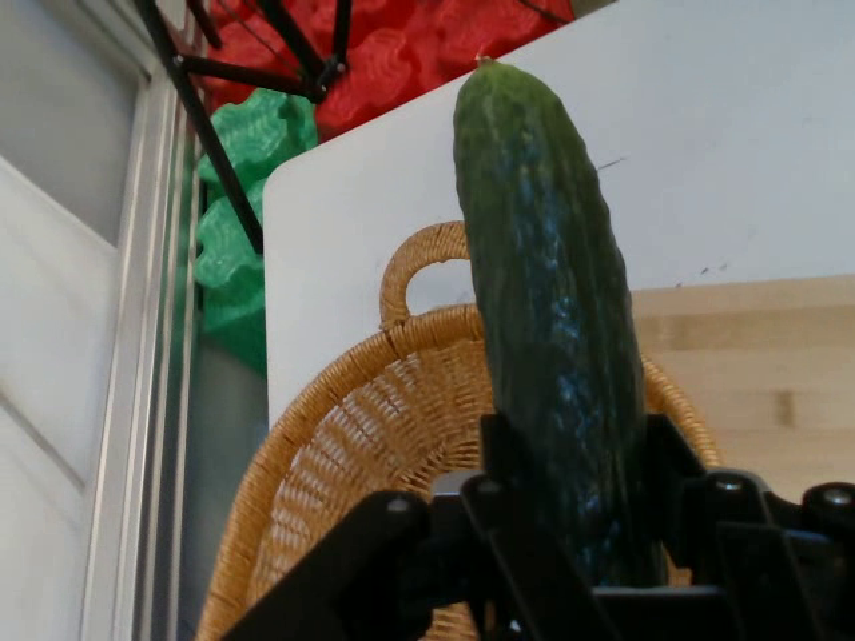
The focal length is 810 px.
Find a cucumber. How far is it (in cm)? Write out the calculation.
Position in the image: (548, 261)
Endpoints: (485, 338), (629, 313)
Apparent size = √((629 - 485)² + (338 - 313)²) = 146 px
Actual size ≈ 3.0 cm
Distance = focal length · actual size / apparent size = 810 · 3.0 / 146 = 16.6 cm
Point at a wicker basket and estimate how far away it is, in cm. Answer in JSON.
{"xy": [384, 419], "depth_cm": 49.1}
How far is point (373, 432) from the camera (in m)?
0.491
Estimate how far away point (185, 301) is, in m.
0.803
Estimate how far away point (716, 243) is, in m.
0.505
